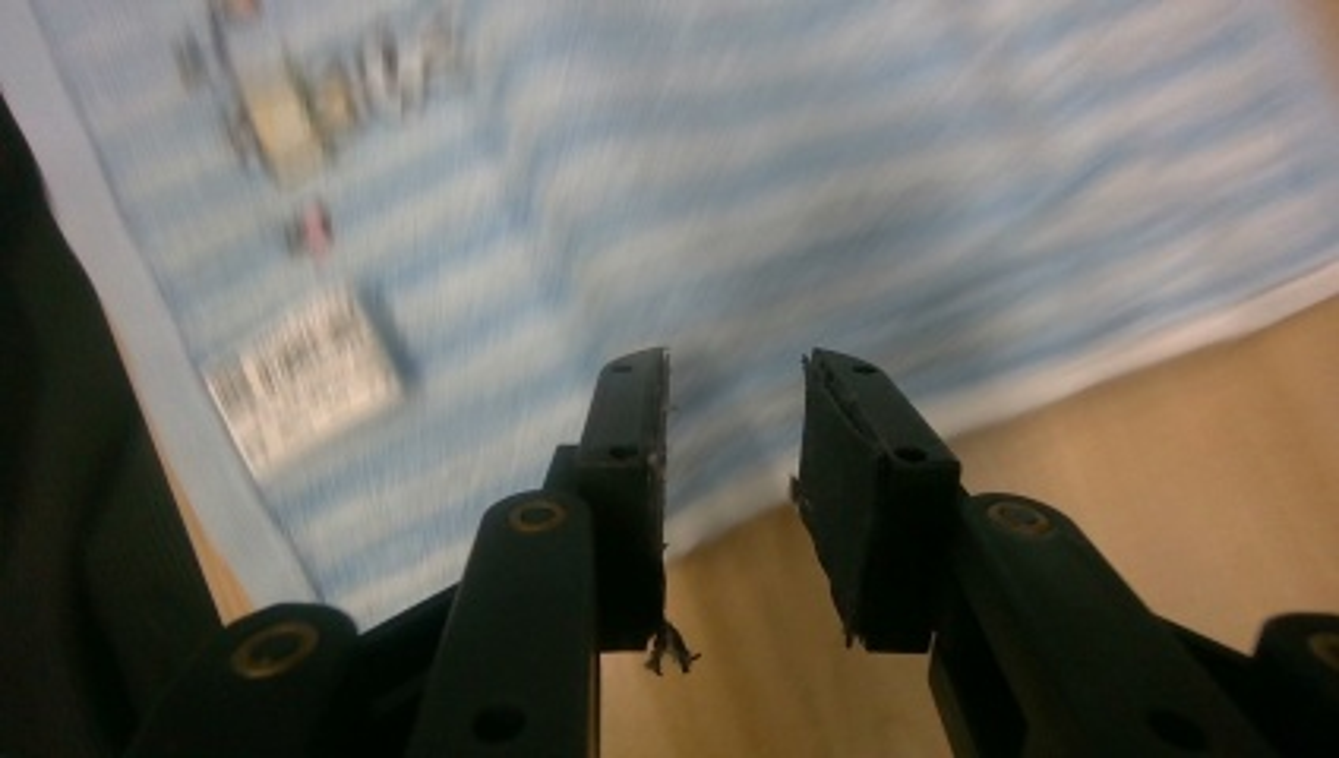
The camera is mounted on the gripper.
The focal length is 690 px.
From this photo, how wide is the label @ <298, 380>? Measure in metres.
=> 0.029 metres.
What's the camera's distance to the label @ <298, 380>? Measure in metres.
=> 0.156 metres.
real length of the label @ <298, 380>? Measure in metres.
=> 0.042 metres.
